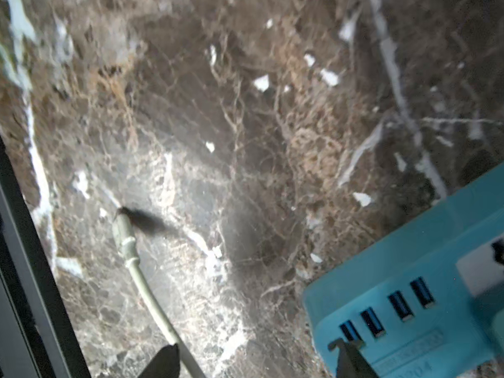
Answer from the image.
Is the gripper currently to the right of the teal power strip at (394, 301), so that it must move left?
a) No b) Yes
a) No

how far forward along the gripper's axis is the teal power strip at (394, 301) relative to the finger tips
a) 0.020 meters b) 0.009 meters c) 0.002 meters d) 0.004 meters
a) 0.020 meters

